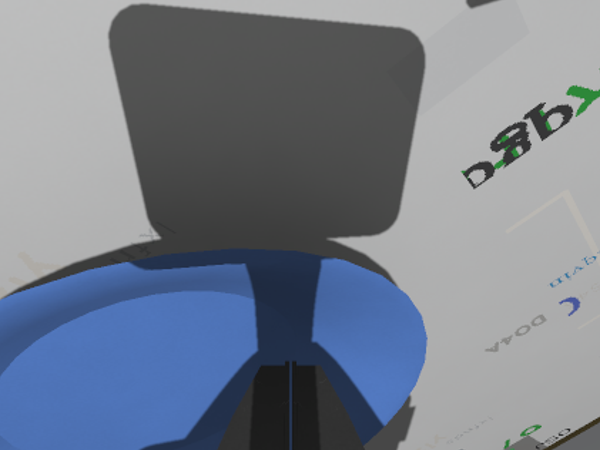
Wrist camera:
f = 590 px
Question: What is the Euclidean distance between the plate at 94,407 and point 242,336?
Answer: 43 mm

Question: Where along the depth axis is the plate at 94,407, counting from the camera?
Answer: 157 mm

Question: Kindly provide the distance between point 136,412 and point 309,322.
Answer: 55 mm

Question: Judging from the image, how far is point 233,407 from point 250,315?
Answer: 46 mm

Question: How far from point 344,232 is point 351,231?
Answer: 2 mm

